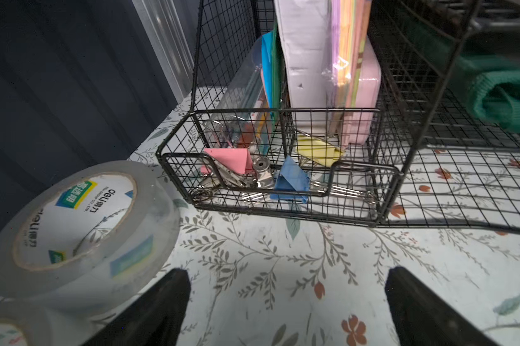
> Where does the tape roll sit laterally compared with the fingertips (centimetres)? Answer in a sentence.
In the left-right direction, the tape roll is displaced from the claw by 19.6 centimetres to the left.
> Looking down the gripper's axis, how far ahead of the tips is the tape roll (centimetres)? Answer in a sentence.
In the gripper's forward direction, the gap from the tips to the tape roll measures 8.8 centimetres.
